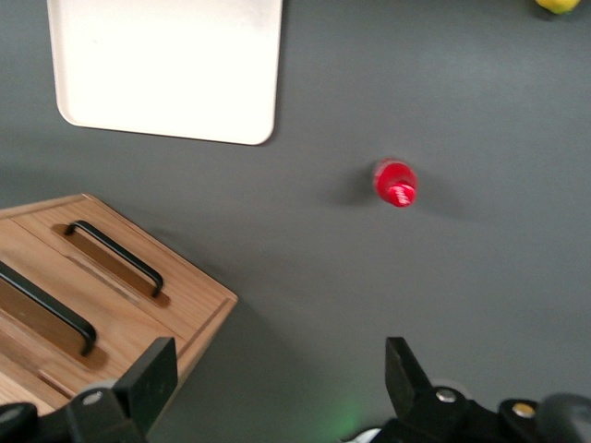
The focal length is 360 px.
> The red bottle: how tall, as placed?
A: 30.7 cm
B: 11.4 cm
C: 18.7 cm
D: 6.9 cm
C: 18.7 cm
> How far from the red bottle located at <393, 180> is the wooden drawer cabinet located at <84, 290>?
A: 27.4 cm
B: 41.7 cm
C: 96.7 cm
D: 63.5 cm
B: 41.7 cm
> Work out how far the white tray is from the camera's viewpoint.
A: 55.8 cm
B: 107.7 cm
A: 55.8 cm
